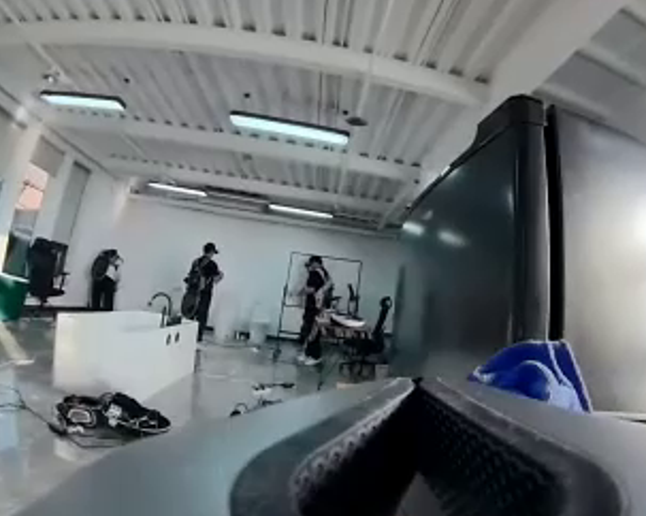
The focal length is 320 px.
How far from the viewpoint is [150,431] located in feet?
6.40

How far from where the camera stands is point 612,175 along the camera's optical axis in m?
0.21

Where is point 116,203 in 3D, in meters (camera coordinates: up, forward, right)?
(0.826, 5.273, -3.522)

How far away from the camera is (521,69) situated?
5.798 ft

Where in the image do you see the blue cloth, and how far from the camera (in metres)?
(534,374), 0.153 metres

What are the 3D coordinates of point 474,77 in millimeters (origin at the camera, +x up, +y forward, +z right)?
(1505, 2210, 1192)

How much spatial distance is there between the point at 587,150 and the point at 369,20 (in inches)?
91.38

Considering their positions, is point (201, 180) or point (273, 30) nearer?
point (273, 30)

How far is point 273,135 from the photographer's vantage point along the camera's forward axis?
4.07m

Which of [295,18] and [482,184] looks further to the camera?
[295,18]

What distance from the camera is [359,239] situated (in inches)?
205.03

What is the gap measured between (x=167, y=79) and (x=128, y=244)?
3157mm

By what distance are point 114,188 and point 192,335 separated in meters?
3.20

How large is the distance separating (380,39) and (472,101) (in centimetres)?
94.1

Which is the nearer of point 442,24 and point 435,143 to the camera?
point 442,24

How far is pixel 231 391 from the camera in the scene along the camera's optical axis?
3263 millimetres

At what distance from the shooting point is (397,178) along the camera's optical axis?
13.950 ft

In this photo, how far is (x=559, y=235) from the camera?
0.675 ft

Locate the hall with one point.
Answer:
(199, 282)
